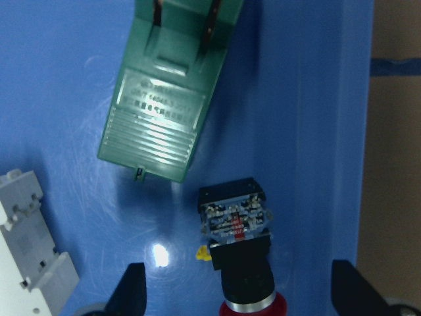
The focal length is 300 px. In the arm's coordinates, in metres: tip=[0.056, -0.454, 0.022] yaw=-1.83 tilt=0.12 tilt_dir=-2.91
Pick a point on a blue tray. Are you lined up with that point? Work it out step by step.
Blue tray: at (309, 131)
Where the gripper would land: (235, 268)
Gap right in the picture ≈ 0.045 m
Gap up in the picture ≈ 0.069 m
Picture right, in the arm's axes = (cos(yaw), sin(yaw)) = (cos(-1.83), sin(-1.83)) = (-0.256, -0.967)
Picture up, in the arm's axes = (-sin(yaw), cos(yaw)) = (0.967, -0.256)
Move = gap right × picture right + gap up × picture up = 0.045 × (-0.256, -0.967) + 0.069 × (0.967, -0.256) = (0.055, -0.061) m
Goal = tip + move = (0.056, -0.454) + (0.055, -0.061) = (0.111, -0.515) m
Distance to move = √(0.055² + (-0.061)²) = 0.082 m
Lined up (within 0.02 m)? 0.082 ≥ 0.02, so no
